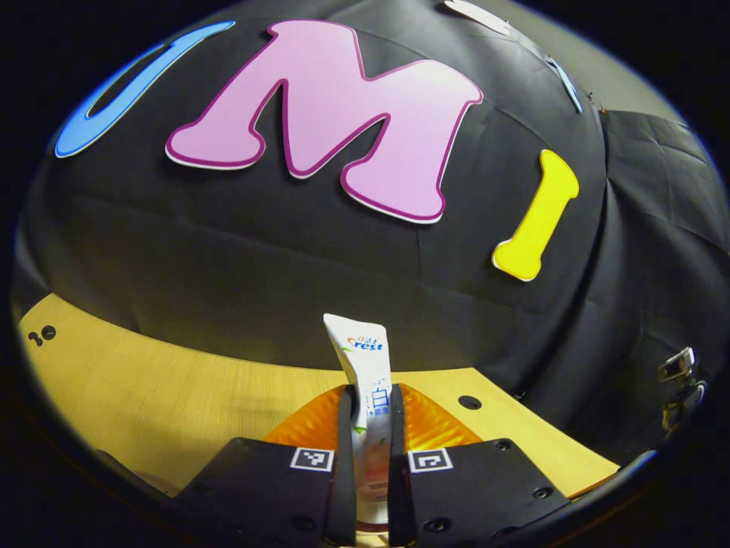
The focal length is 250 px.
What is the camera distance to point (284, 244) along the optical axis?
0.28m

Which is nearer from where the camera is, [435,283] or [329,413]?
[329,413]

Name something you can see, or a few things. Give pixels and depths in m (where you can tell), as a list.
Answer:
- white toothpaste tube (363,354): 0.132 m
- desktop (140,380)

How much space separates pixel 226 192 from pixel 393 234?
218 millimetres

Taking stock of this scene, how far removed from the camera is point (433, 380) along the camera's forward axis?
447 millimetres

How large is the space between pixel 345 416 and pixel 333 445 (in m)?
0.02

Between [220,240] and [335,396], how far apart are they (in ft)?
0.79

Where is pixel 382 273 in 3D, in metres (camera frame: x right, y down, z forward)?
(0.023, -0.001, 0.334)

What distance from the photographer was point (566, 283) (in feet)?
1.61

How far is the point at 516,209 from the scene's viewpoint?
360 millimetres

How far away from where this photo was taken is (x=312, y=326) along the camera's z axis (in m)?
0.35

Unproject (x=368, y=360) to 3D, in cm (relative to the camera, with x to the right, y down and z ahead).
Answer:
(0.2, 5.6, 13.1)

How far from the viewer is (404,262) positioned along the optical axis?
0.34 m

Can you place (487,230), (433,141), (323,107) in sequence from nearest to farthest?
(323,107)
(433,141)
(487,230)

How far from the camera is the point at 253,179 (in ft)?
0.77

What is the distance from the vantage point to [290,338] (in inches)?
13.62

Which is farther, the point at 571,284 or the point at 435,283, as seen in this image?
the point at 571,284

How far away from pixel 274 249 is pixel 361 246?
110mm
